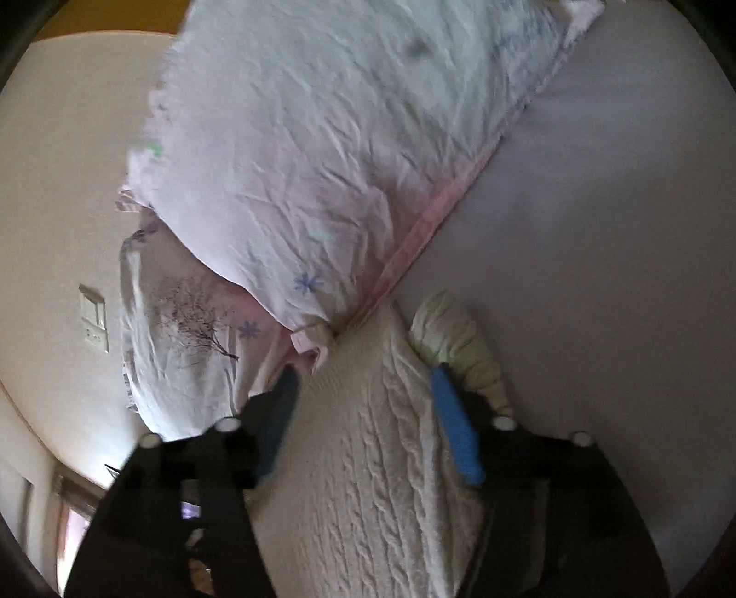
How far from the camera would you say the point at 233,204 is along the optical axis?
21.1 centimetres

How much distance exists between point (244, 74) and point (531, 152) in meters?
0.222

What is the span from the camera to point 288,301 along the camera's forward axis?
0.908 feet

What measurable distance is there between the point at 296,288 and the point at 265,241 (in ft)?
0.183

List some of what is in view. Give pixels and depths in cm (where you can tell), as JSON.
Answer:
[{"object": "sweater", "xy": [368, 460]}, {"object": "pillow", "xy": [322, 161], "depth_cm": 18.8}, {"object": "wall switch", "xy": [94, 318]}]

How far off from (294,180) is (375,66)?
0.106m

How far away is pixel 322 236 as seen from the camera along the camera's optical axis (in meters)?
0.228

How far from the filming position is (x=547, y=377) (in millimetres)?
112

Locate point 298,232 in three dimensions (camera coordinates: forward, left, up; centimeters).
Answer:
(22.4, 5.7, 5.6)

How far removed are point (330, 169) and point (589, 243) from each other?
17.8 cm

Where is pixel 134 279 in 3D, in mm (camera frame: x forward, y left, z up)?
(308, 341, 30)

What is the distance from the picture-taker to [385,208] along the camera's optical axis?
0.225 meters

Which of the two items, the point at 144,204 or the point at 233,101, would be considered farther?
the point at 144,204

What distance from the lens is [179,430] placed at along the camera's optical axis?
0.382 metres

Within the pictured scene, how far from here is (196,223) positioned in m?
0.240

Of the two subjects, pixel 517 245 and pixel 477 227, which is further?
pixel 477 227

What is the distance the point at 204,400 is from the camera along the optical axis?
35.3 centimetres
